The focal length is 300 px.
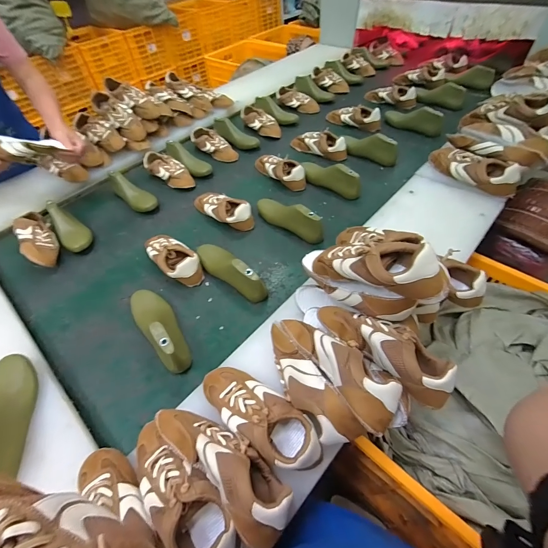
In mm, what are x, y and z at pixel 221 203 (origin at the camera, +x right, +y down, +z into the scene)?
(-151, -200, 849)

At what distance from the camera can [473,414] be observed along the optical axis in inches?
23.41

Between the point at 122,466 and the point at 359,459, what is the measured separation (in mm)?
473

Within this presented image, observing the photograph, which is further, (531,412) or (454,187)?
(454,187)

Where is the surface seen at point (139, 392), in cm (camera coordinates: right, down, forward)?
(-26.3, 23.4, 58.4)

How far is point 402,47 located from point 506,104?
3.882ft

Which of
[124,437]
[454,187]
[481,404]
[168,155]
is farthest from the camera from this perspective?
[168,155]

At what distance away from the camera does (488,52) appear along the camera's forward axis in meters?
1.56

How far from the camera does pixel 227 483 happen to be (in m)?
0.36

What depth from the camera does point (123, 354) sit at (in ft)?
2.10

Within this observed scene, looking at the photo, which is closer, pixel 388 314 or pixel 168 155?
pixel 388 314

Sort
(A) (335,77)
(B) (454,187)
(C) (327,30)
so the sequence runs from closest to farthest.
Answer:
(B) (454,187), (A) (335,77), (C) (327,30)

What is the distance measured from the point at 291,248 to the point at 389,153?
1.644 ft

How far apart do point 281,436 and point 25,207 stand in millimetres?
1062

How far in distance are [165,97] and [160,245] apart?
770mm

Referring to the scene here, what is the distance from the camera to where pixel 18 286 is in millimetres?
765

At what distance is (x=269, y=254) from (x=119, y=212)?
1.778 feet

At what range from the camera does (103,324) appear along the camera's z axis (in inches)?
27.00

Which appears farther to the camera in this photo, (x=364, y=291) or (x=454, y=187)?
(x=454, y=187)

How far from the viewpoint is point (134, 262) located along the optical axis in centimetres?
80.5

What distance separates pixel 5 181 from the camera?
1021 mm

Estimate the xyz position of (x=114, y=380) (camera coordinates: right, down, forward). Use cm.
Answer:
(-32.5, 21.7, 60.7)

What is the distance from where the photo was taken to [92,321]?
0.69 meters
